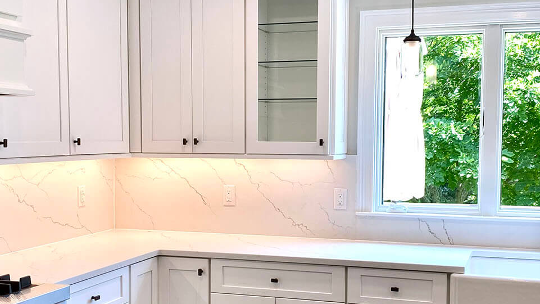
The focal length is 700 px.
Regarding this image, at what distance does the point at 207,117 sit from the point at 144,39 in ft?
1.73

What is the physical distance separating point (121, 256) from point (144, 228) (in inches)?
35.2

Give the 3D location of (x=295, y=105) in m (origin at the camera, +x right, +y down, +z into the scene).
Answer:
(0.13, -0.23, 3.46)

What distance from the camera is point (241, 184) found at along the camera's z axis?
12.6 feet

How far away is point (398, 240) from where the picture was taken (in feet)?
11.8

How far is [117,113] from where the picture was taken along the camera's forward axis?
356 cm

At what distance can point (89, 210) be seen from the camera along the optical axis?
379 centimetres

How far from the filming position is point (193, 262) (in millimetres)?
3285

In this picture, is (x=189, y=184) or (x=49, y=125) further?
(x=189, y=184)

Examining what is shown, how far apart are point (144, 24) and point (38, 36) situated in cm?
80

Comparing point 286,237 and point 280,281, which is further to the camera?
point 286,237

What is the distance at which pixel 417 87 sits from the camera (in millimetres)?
3620

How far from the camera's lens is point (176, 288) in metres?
3.31

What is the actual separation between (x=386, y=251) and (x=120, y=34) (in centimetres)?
171

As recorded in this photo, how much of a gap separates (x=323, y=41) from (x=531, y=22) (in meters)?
1.01

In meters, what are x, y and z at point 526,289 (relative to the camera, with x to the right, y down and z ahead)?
(1.04, 0.56, 2.80)

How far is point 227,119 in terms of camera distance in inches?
138

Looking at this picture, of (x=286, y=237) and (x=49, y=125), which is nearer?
(x=49, y=125)

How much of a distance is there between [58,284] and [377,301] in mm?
1348

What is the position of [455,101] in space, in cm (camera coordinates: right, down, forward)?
(94, -26, 359)

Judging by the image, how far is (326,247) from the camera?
337cm
